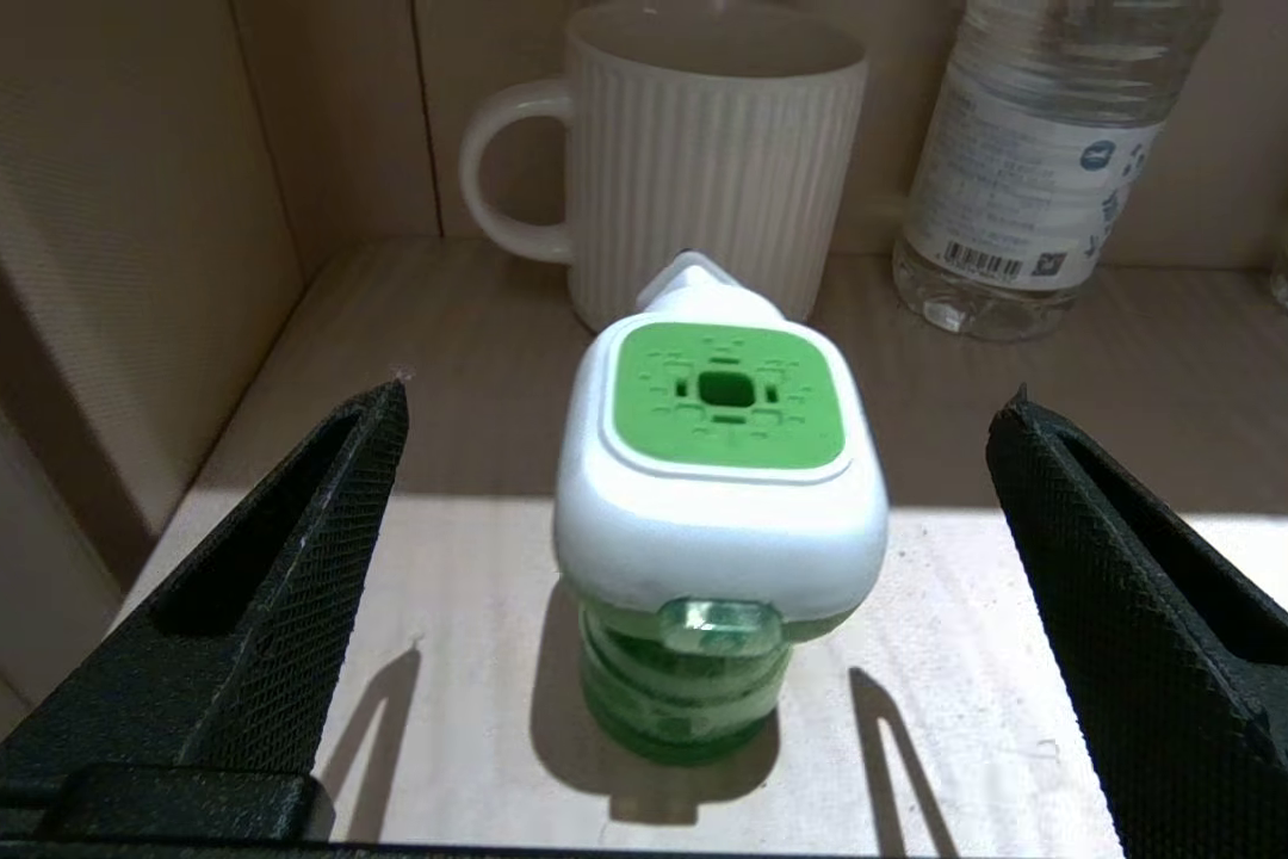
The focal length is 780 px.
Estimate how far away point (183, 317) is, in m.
0.199
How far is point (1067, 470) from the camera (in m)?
0.095
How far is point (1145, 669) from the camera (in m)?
0.079
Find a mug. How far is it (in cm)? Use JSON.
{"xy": [707, 97], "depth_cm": 19.7}
